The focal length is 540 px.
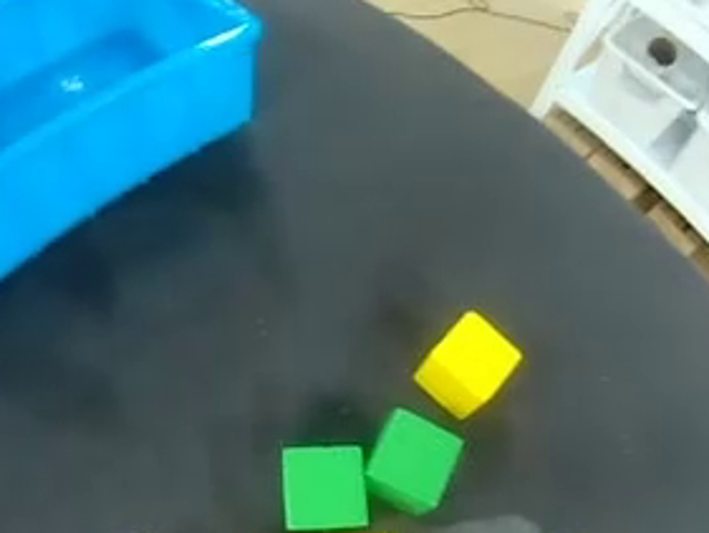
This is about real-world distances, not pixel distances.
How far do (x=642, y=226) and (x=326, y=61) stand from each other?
0.239m

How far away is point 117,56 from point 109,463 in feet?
0.894

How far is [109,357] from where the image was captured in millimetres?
221

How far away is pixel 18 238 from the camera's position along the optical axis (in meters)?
0.224

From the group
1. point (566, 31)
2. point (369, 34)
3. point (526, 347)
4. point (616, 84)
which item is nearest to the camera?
point (526, 347)

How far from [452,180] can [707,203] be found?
1.303 m

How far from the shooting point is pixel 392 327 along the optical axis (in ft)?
0.824

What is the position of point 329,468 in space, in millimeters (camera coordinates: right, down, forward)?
(-9, 73, 183)

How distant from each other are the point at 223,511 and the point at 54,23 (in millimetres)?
331

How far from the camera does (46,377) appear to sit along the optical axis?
211 mm

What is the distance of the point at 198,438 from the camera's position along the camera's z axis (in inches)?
8.24

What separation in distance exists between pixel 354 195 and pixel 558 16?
2080 mm

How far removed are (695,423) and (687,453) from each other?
0.067 ft

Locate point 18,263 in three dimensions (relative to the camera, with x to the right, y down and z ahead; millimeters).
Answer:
(-171, -9, 235)

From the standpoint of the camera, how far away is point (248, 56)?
0.260 metres

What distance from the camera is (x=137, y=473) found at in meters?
0.197

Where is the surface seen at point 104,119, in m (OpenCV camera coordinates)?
(-0.112, -0.071, 0.218)

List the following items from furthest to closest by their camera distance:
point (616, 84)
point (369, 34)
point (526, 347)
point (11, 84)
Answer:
point (616, 84) > point (369, 34) > point (11, 84) > point (526, 347)

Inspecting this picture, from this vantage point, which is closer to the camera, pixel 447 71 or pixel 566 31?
pixel 447 71

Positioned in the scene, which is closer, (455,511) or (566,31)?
(455,511)

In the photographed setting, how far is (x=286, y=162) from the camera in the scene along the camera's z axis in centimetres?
29.6

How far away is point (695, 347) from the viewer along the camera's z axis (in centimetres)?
27.7

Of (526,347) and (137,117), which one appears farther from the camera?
(526,347)
